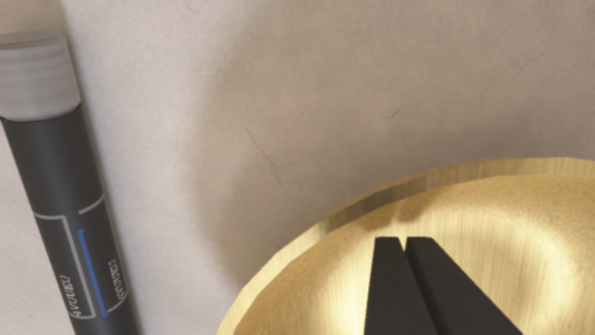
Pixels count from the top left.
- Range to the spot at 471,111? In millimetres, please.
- About 95 mm.
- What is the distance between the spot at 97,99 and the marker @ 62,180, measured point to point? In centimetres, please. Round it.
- approx 2 cm
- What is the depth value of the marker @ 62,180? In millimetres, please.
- Around 85 mm.
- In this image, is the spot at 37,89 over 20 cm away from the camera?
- No
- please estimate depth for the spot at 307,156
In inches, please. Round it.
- 4 in.
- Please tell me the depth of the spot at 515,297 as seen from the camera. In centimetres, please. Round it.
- I'd estimate 12 cm.
